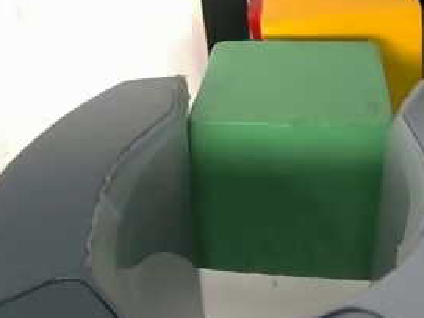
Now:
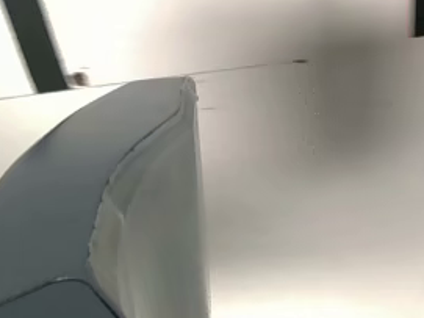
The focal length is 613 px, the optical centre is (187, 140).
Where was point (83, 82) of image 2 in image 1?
out of view
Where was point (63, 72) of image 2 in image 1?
out of view
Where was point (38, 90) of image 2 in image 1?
out of view
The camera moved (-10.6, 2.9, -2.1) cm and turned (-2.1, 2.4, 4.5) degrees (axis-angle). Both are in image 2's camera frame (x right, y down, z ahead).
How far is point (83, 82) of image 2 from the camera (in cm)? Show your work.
In image 1: out of view, so can't triangulate
Depth by eye ≈ 31.2 cm
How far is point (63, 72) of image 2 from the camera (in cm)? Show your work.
In image 1: out of view, so can't triangulate
Depth by eye ≈ 30.9 cm
